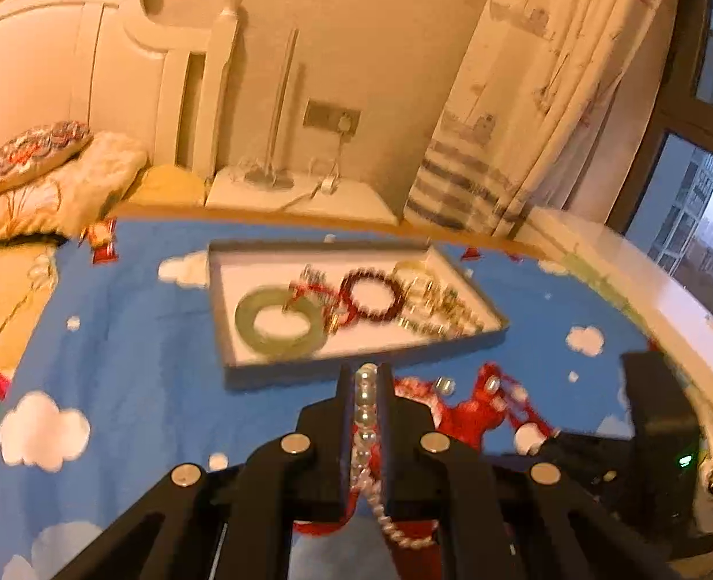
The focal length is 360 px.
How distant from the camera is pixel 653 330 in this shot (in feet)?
1.48

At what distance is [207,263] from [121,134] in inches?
35.87

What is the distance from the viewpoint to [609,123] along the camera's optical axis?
696 mm

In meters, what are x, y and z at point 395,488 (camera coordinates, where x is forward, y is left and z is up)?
(0.066, -0.008, -0.041)

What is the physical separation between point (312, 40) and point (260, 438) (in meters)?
1.08

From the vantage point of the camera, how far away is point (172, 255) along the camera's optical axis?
1.173 ft

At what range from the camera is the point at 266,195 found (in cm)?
92.1

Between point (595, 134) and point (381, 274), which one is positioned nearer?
point (381, 274)

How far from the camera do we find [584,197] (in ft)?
2.73

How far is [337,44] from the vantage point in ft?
2.97

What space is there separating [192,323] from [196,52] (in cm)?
90.4

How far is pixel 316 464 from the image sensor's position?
73mm

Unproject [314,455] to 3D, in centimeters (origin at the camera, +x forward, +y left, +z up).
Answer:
(7.5, 1.0, -3.8)

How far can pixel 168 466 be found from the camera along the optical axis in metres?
0.18

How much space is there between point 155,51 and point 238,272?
885mm

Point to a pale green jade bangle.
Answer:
(278,321)

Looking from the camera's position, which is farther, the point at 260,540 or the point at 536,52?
the point at 536,52

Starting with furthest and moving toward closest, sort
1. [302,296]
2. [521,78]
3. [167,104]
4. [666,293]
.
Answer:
[167,104], [521,78], [666,293], [302,296]
